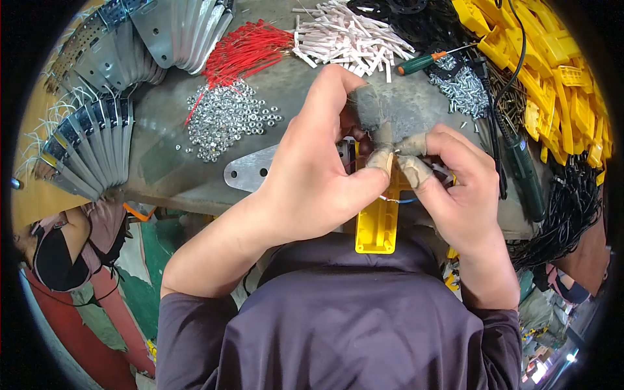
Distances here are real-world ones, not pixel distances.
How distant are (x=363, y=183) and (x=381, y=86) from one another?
151 millimetres

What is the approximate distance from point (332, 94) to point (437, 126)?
0.293 feet

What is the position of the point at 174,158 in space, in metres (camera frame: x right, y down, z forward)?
(-0.186, -0.059, 0.210)

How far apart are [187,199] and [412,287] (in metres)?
0.286

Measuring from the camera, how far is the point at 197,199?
22.3 centimetres

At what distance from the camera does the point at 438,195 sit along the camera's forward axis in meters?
0.126

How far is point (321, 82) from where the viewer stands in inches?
3.67

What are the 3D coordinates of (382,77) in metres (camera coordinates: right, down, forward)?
(0.078, -0.147, 0.192)

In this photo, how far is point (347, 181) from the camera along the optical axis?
12.0 cm

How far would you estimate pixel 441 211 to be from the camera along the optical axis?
127mm

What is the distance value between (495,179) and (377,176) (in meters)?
0.086

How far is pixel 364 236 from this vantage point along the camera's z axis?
22.0cm

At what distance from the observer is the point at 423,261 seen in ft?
0.860

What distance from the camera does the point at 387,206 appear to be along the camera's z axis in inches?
8.19

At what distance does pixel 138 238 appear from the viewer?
3.598 ft

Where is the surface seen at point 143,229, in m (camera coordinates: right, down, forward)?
(-1.325, 0.201, 1.093)

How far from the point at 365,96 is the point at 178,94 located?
0.251 metres
